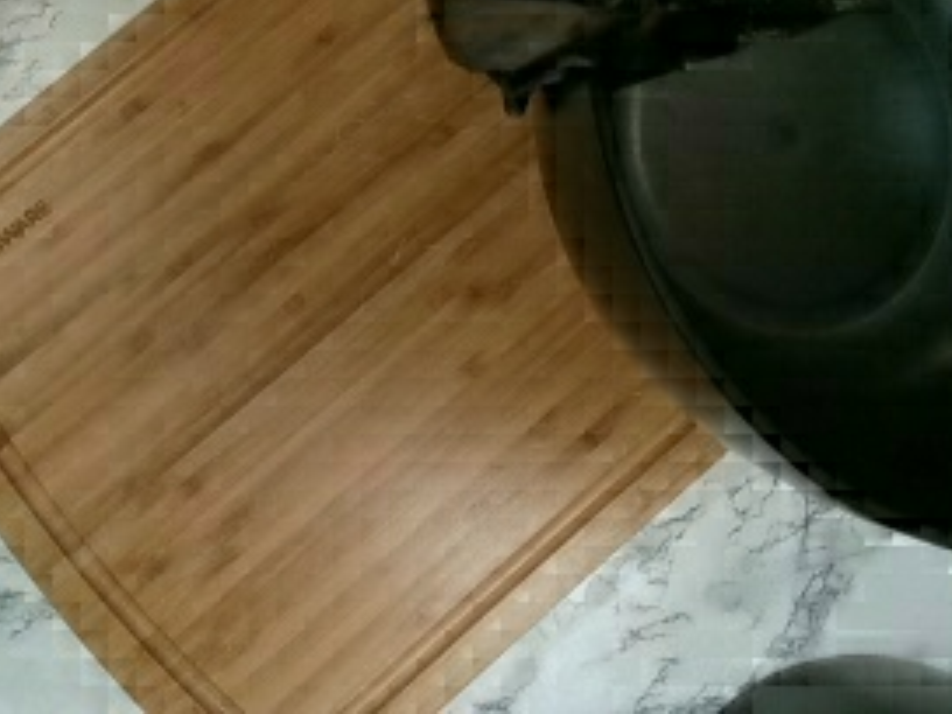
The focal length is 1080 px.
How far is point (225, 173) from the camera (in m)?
0.450
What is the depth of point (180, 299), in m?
0.443
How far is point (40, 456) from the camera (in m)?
0.438
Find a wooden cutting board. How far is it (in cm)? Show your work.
Location: (288, 383)
Endpoints: (64, 78), (512, 638)
Span in pixels = √((512 - 64)² + (638 - 78)²) = 717 px
Physical span ≈ 29.6 cm
Depth = focal length · physical span / span in pixels = 1080 · 29.6 / 717 = 44.6 cm
